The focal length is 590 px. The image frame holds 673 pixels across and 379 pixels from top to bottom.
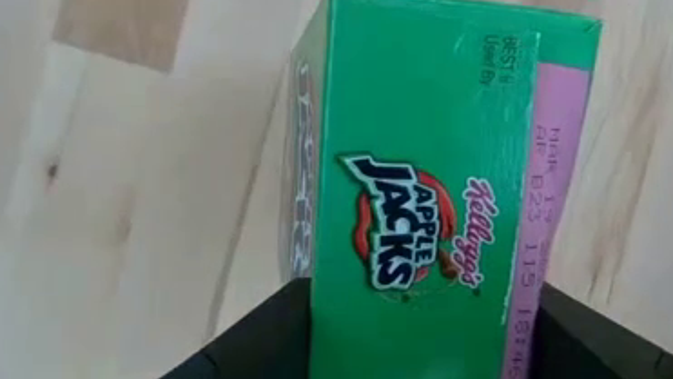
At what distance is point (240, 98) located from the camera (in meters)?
0.24

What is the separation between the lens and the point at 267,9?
0.805 feet

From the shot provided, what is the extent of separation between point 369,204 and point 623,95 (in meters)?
0.23

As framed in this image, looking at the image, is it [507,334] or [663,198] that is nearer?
[507,334]

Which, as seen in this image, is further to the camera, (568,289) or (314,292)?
(568,289)

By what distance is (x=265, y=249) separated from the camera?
25.0 centimetres

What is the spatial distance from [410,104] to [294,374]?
0.142 feet

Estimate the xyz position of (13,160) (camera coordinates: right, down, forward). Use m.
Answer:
(-0.127, -0.011, 0.234)

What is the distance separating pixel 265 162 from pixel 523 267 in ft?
0.56

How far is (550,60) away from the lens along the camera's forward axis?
0.09m

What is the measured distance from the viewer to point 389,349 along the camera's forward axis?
91 millimetres

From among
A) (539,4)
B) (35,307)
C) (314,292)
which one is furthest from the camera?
(539,4)

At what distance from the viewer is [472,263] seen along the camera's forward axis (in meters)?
0.09

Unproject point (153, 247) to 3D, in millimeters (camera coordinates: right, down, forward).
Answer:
(-75, 24, 243)

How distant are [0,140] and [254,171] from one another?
0.10 m

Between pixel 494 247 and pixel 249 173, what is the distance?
0.17 meters

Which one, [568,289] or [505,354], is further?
[568,289]

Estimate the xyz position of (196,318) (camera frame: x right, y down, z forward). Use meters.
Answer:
(-0.059, 0.054, 0.247)

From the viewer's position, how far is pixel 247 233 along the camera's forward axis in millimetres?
249

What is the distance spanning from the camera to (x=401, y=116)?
0.288 feet

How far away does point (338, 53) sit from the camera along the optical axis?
0.09 m

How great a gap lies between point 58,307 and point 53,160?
6.0 cm

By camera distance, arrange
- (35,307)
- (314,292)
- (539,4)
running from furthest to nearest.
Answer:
(539,4)
(35,307)
(314,292)
